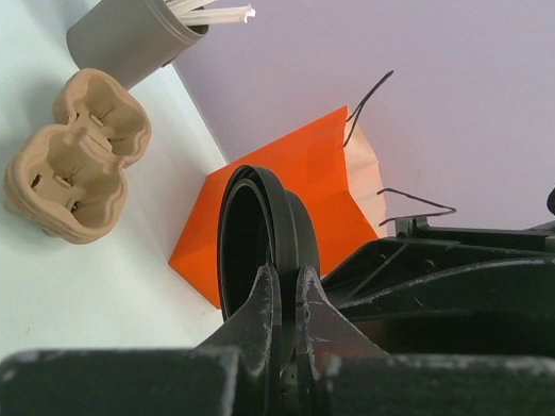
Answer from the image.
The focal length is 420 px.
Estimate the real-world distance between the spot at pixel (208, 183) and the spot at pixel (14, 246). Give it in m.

approx 0.333 m

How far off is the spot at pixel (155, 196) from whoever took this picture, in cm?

About 59.3 cm.

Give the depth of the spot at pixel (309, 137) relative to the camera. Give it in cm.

Roughly 57.5 cm.

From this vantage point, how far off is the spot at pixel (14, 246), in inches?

It's 15.7 in away.

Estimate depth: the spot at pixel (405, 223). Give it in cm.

Estimated at 22.8 cm.

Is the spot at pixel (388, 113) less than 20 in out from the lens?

no

